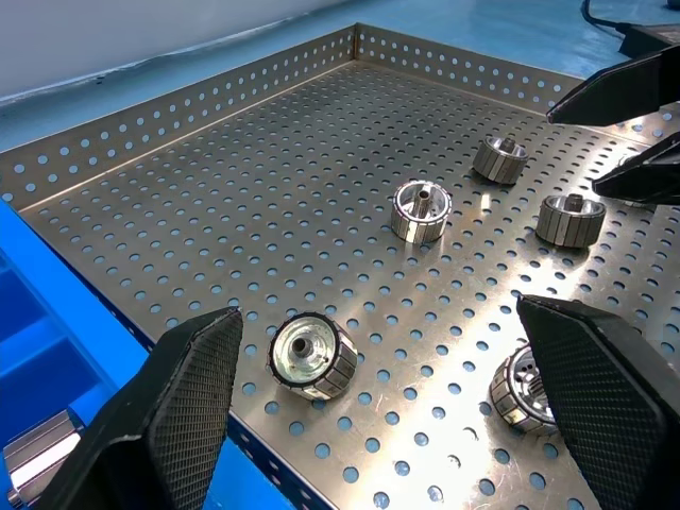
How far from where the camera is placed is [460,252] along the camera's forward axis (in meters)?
0.266

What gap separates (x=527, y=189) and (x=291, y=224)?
0.599 ft

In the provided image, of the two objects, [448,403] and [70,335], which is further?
[448,403]

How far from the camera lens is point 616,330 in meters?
0.075

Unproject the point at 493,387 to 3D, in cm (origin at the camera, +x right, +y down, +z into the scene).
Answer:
(7.2, 6.0, 19.7)

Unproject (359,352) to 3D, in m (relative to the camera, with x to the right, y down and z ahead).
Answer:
(0.010, 0.047, 0.214)

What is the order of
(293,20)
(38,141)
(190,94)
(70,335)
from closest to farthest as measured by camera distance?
1. (70,335)
2. (38,141)
3. (190,94)
4. (293,20)

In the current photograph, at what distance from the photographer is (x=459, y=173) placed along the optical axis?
1.086ft

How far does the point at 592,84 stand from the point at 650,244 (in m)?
0.131

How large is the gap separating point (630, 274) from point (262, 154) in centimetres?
27.3

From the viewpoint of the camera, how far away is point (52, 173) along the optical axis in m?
0.300

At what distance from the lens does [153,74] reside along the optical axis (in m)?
0.466

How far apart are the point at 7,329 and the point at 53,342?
77 millimetres

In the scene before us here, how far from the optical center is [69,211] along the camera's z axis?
288 millimetres

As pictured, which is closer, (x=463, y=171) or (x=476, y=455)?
(x=476, y=455)

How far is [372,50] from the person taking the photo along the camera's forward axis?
1.581 ft

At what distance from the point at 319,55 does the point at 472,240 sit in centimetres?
29.9

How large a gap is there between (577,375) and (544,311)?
18 millimetres

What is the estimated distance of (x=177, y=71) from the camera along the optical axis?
47.6 centimetres

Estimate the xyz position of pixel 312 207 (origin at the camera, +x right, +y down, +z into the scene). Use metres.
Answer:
(-0.020, -0.036, 0.295)

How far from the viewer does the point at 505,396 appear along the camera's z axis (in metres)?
0.187

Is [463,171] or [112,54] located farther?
[112,54]

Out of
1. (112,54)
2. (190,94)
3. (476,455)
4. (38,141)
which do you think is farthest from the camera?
(112,54)
